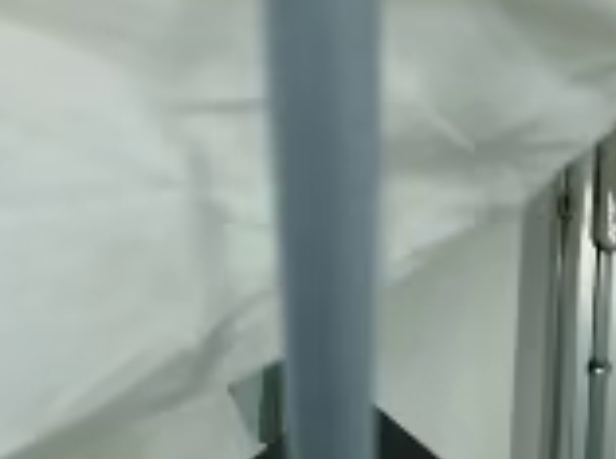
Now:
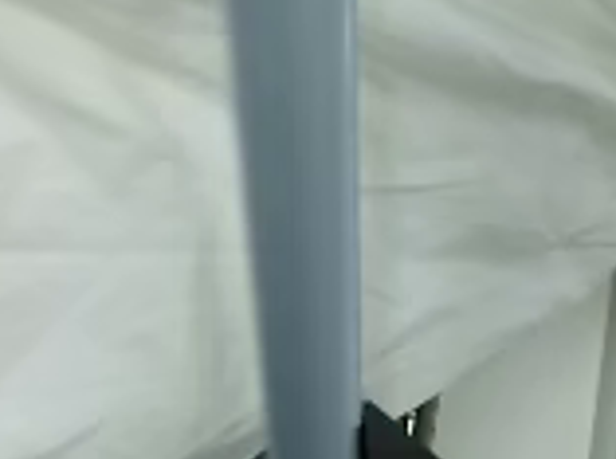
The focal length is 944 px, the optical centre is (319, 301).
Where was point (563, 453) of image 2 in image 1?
[482, 387]
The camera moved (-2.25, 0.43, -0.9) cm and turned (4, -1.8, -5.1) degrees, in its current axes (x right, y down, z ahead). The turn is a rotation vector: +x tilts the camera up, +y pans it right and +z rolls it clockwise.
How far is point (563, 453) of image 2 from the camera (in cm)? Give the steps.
In image 1: (482, 387)
Lens distortion: small
Without the rotation = (482, 387) rotated by (-4, 1.8, 5.1) degrees = (503, 470)
Disparity in x = 503 - 563 = -60 px
Pixels from centre = 503 - 319 = 184 px
Depth = (focal length × move right - pixels from centre × move ahead) / disparity = (944 × (-2.25) - 184 × (-0.9)) / (-60) = (-2124 - (-165.6)) / (-60) = -1958.4 / (-60) = 32.6 cm
